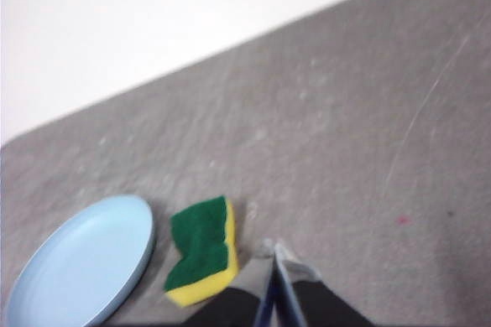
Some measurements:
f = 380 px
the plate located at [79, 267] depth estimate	46.6 cm
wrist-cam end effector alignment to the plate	23.9 cm left and 19.8 cm down
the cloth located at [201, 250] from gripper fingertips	23.2 cm
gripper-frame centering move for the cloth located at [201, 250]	6.8 cm left and 11.6 cm down
